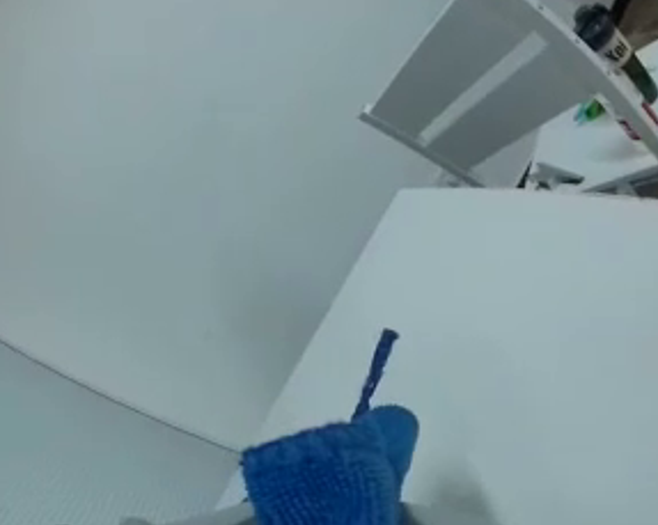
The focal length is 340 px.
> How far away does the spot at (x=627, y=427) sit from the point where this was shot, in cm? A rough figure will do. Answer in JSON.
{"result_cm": 8}
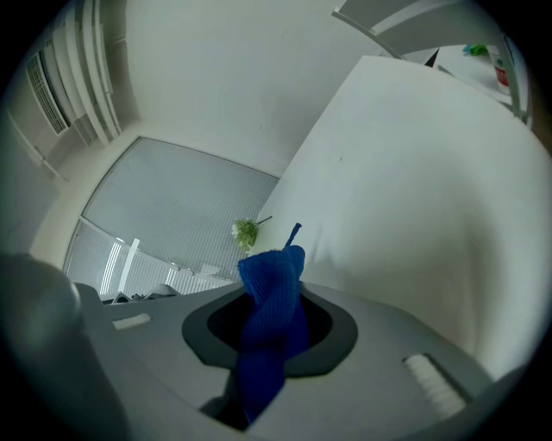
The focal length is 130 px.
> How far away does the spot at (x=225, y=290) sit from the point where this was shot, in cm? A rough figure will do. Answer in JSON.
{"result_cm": 8}
